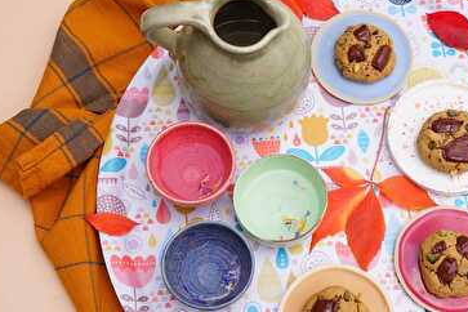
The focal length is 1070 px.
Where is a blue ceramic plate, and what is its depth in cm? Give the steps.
Location: (353, 87)
Edge pixels: (312, 47), (408, 72)
Apparent span = sqrt((408 - 312)^2 + (72 - 47)^2) = 99 px
Physical span: about 9.7 cm
Depth = focal length * physical span / apparent span = 1070 * 9.7 / 99 = 104.8 cm
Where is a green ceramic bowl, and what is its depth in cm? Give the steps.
Location: (280, 200)
Edge pixels: (237, 215), (324, 182)
Apparent span = sqrt((324 - 237)^2 + (215 - 182)^2) = 93 px
Physical span: about 8.8 cm
Depth = focal length * physical span / apparent span = 1070 * 8.8 / 93 = 101.2 cm
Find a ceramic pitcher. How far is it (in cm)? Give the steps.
Location: (235, 53)
Edge pixels: (151, 8), (301, 90)
Apparent span = sqrt((301 - 151)^2 + (90 - 8)^2) = 171 px
Physical span: about 14.9 cm
Depth = focal length * physical span / apparent span = 1070 * 14.9 / 171 = 93.2 cm
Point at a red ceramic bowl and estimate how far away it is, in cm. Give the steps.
Location: (190, 163)
Edge pixels: (147, 168), (234, 159)
Apparent span = sqrt((234 - 147)^2 + (168 - 159)^2) = 87 px
Physical span: about 8.3 cm
Depth = focal length * physical span / apparent span = 1070 * 8.3 / 87 = 102.1 cm
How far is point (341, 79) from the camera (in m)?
1.050
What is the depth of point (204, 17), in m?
0.895
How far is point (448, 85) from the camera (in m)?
1.052
